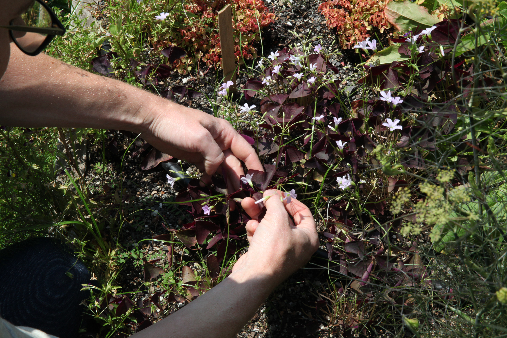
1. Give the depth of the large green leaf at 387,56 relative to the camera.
It's about 0.668 m away.
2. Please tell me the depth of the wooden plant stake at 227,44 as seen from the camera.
Its depth is about 0.638 m.
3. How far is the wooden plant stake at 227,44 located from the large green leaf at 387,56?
Best guess: 0.250 m.
